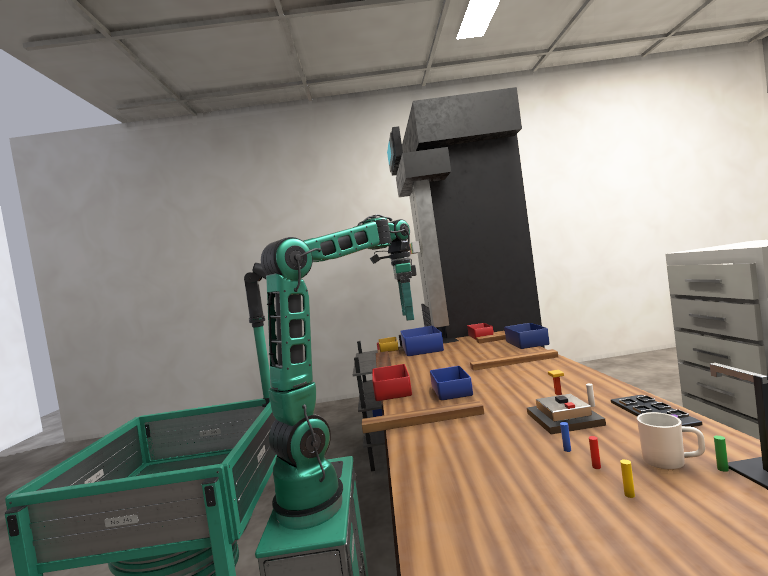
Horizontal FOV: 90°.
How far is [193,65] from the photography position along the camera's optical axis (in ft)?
10.808

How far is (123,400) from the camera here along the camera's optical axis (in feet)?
13.893

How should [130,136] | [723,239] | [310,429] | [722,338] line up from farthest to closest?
[723,239]
[130,136]
[722,338]
[310,429]

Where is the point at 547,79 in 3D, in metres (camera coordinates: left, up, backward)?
(-1.828, 2.331, -4.279)

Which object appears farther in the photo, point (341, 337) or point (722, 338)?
point (341, 337)

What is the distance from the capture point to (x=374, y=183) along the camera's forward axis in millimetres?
4250

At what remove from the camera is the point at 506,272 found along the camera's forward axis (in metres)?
2.571

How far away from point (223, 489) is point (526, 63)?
4.748 meters

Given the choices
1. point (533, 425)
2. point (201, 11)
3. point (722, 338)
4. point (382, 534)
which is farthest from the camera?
point (201, 11)

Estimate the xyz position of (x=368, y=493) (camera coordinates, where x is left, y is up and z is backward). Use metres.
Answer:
(0.097, -1.285, -2.392)

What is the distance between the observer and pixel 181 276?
13.807 ft

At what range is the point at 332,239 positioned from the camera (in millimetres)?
1041

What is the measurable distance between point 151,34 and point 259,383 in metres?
3.288

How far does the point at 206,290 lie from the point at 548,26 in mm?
4282

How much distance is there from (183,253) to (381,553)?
3611 millimetres

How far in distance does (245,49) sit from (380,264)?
2.326m

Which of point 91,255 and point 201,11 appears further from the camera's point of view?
point 91,255

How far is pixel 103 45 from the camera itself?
2.885 metres

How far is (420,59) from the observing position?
373.0cm

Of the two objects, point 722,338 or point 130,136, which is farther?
point 130,136

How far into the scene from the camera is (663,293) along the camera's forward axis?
4.419m

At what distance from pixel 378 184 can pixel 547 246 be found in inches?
80.22

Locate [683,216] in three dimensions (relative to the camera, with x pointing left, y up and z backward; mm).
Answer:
(-3439, 821, -4394)
